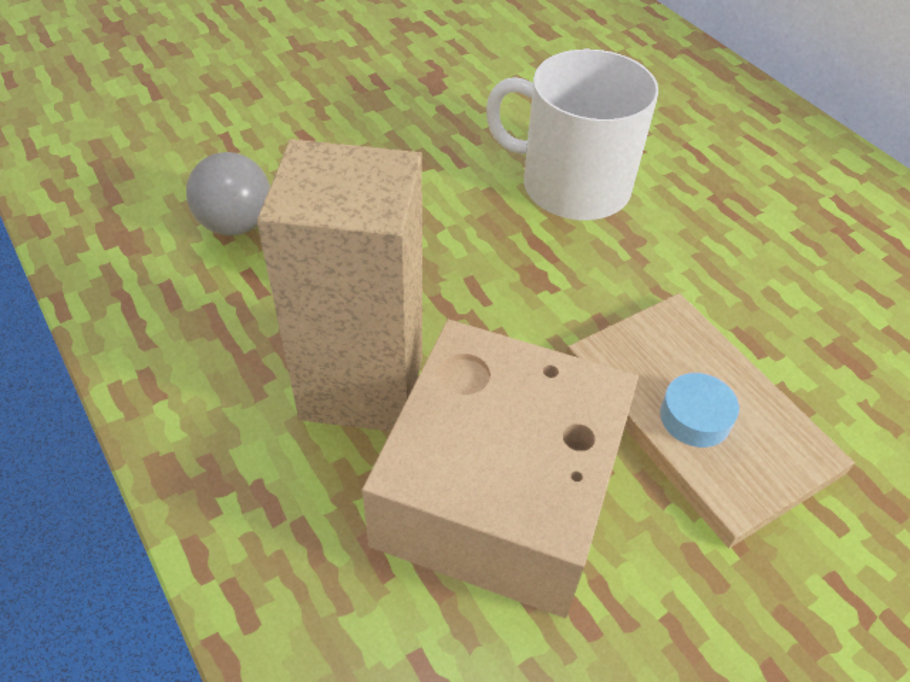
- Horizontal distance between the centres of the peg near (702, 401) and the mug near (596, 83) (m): 0.228 m
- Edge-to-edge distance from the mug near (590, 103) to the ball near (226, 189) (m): 0.167 m
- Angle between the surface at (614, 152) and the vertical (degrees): 1°
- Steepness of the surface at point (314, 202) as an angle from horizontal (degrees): 0°
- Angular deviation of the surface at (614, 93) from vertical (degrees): 1°
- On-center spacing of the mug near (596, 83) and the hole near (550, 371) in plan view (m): 0.233 m
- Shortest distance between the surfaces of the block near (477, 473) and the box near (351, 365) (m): 0.008 m
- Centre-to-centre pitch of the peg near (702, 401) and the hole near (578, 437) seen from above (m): 0.092 m
